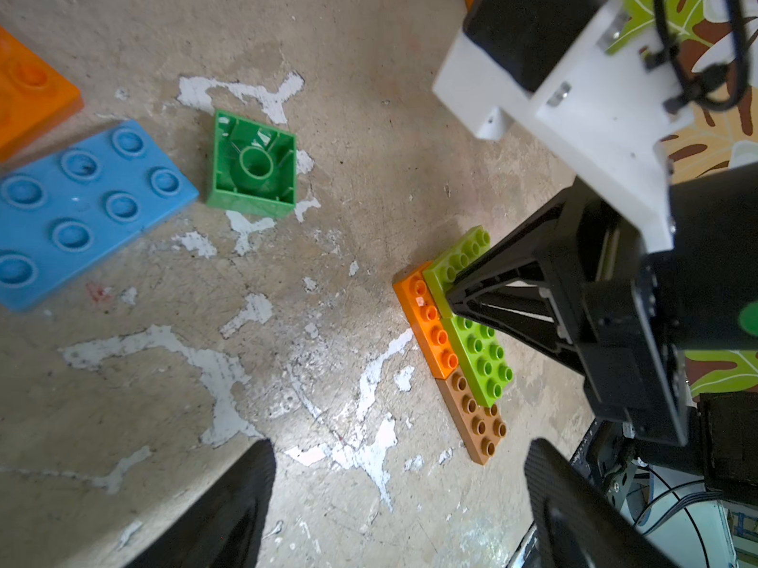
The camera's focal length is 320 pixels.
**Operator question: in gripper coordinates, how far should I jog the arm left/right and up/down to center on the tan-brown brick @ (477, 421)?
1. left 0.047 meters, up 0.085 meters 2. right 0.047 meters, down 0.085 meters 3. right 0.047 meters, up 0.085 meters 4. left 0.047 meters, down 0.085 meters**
2

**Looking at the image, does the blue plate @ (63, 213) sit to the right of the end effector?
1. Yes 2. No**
2

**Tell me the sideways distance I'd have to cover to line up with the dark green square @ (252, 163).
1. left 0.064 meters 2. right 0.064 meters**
1

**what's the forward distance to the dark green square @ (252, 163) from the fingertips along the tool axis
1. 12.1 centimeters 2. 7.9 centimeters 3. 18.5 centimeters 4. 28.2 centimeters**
2

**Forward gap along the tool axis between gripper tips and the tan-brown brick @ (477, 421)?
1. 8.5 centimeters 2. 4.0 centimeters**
1

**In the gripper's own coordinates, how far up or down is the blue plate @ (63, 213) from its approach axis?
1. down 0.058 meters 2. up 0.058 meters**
2

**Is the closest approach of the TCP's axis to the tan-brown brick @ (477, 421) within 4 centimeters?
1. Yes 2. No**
2

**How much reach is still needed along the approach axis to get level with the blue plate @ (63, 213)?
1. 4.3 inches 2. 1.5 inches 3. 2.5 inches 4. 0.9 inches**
2

